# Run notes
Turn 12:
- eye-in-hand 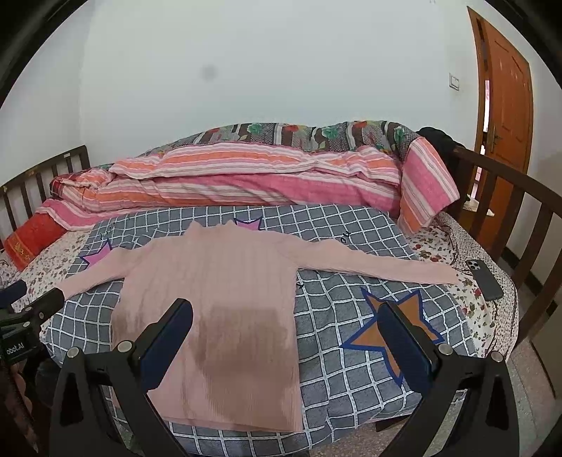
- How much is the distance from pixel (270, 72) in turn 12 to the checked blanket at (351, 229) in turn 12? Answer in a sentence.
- The distance from pixel (270, 72) in turn 12 to the checked blanket at (351, 229) in turn 12 is 26.6 in.
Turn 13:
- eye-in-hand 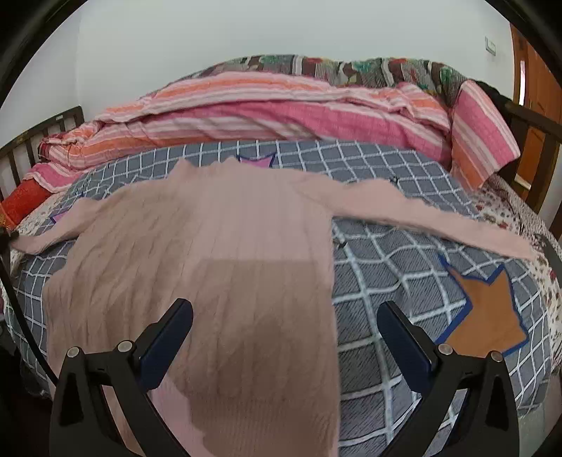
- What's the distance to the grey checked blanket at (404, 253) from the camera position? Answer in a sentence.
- The grey checked blanket at (404, 253) lies at roughly 7.6 in from the camera.
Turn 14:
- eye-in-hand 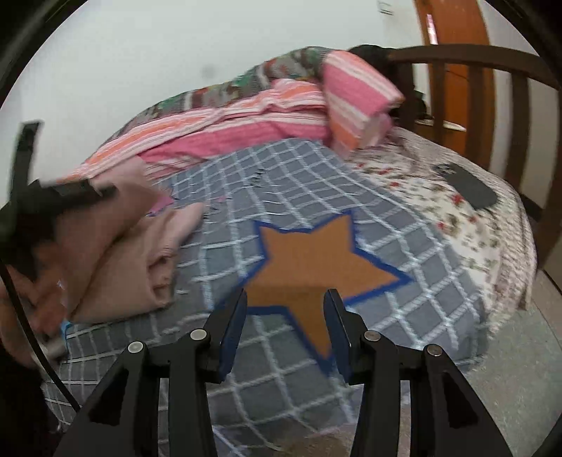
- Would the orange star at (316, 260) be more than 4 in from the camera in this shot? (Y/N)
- Y
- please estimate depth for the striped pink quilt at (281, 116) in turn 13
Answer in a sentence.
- Measured from the camera, the striped pink quilt at (281, 116) in turn 13 is 16.9 in away.
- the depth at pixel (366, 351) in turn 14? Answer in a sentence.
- From the lens, pixel (366, 351) in turn 14 is about 2.7 in away.
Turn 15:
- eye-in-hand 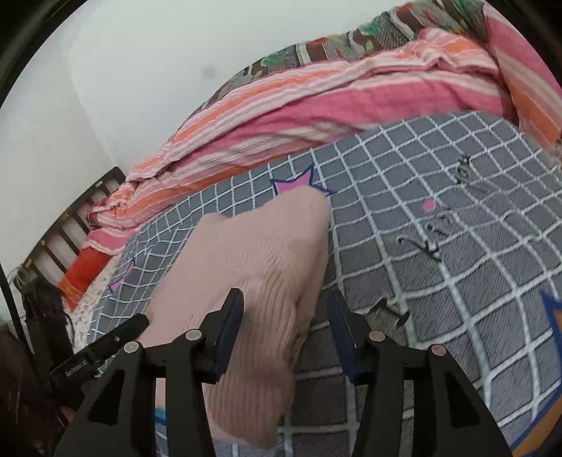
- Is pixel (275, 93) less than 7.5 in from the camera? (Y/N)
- N
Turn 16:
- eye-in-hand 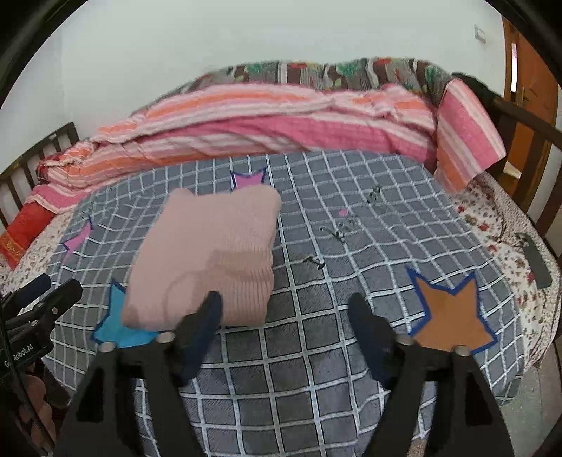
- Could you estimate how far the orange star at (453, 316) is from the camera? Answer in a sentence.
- The distance between the lens and the orange star at (453, 316) is 7.6 in.
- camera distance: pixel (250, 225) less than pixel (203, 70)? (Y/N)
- Y
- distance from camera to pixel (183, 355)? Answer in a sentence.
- Pixel (183, 355) sits 2.5 in from the camera.
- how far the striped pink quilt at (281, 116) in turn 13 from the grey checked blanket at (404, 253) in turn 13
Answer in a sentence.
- The estimated distance from the grey checked blanket at (404, 253) in turn 13 to the striped pink quilt at (281, 116) in turn 13 is 15.5 in.
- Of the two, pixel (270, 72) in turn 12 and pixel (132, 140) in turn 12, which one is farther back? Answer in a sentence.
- Out of pixel (270, 72) in turn 12 and pixel (132, 140) in turn 12, the one further from the camera is pixel (132, 140) in turn 12.
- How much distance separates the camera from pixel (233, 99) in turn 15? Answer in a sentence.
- The distance between the lens and pixel (233, 99) in turn 15 is 16.2 in.
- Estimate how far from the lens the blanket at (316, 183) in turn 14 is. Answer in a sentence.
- The range from the camera to the blanket at (316, 183) in turn 14 is 14.3 in.
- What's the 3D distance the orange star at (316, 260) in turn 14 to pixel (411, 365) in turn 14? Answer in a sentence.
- The 3D distance between the orange star at (316, 260) in turn 14 and pixel (411, 365) in turn 14 comes to 6.1 in.
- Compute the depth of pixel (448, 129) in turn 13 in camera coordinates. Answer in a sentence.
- Pixel (448, 129) in turn 13 lies at roughly 15.0 in from the camera.
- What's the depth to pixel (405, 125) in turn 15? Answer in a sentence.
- Seen from the camera, pixel (405, 125) in turn 15 lies at a depth of 10.8 in.
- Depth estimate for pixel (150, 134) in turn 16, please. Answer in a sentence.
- The estimated depth of pixel (150, 134) in turn 16 from the camera is 18.7 in.
